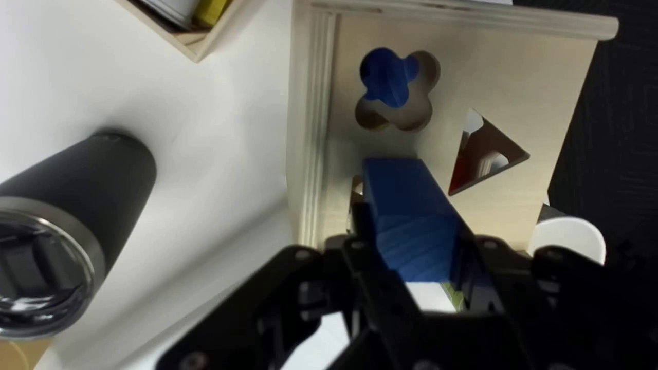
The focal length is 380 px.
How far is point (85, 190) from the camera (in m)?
0.203
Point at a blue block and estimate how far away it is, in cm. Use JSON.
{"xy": [414, 215], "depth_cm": 14.1}
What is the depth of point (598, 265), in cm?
11.4
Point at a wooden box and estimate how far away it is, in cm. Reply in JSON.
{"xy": [510, 52], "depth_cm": 18.2}
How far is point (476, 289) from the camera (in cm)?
11.6
